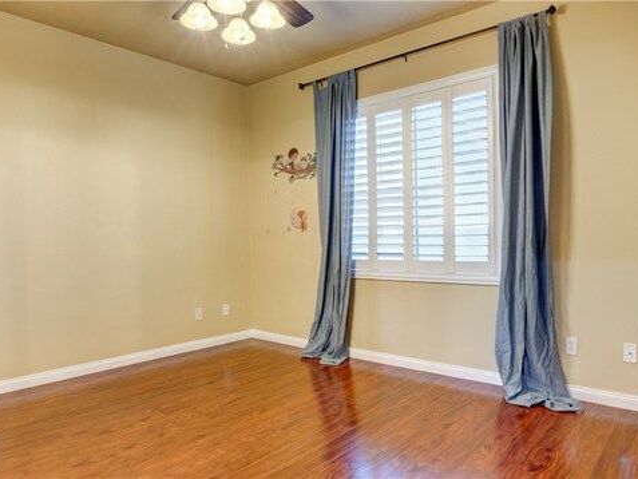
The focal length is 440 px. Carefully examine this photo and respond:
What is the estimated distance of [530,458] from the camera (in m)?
2.20

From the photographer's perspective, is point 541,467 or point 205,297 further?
point 205,297

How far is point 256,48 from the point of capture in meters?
4.10

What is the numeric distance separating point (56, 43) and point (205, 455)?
3461 millimetres

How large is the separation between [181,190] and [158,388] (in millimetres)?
1987

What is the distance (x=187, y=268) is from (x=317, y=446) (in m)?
2.69

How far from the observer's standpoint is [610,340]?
111 inches

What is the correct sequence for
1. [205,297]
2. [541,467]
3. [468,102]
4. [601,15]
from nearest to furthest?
[541,467]
[601,15]
[468,102]
[205,297]

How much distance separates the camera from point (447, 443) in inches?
94.0

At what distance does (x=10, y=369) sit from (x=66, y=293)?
670 millimetres

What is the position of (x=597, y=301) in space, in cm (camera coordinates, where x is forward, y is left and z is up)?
(286, -184, -41)

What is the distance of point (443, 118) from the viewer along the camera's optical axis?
355cm

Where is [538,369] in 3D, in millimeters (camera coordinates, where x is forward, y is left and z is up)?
(2953, -1492, -886)

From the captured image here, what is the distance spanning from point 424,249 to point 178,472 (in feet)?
7.92

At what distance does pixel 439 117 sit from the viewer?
3.57 meters

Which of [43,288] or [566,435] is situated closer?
[566,435]

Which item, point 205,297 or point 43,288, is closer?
point 43,288

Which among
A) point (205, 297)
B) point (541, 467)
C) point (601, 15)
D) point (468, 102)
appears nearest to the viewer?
point (541, 467)

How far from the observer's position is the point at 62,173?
3.75 m

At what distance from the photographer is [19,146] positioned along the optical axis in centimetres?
353

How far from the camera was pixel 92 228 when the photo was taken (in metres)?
3.92

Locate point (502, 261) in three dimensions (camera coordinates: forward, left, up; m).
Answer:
(3.11, -1.31, -0.16)

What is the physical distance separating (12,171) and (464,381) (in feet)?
12.6
